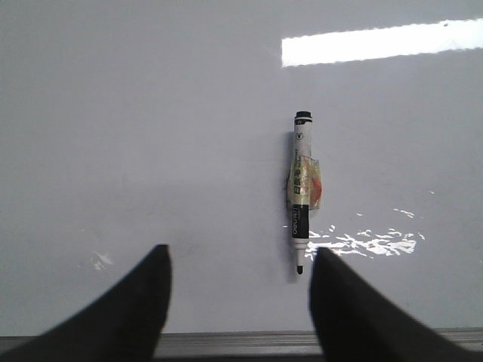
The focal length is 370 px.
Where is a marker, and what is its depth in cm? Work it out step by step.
Position in the image: (303, 132)
Opposite edges: (297, 272), (302, 111)
Apparent size = sqrt((302 - 297)**2 + (272 - 111)**2) = 161 px
Physical size ~ 13.5 cm
Depth = focal length * physical size / apparent size = 370 * 13.5 / 161 = 31.0 cm
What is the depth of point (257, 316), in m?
0.32
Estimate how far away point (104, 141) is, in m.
0.35
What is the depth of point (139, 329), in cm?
8.5
